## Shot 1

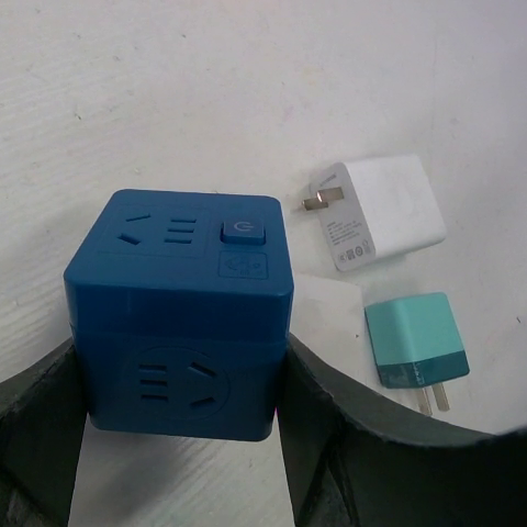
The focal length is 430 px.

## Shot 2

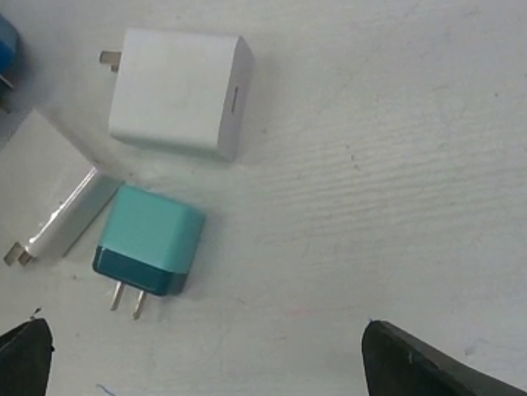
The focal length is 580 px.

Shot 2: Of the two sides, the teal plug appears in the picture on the left.
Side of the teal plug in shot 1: right.
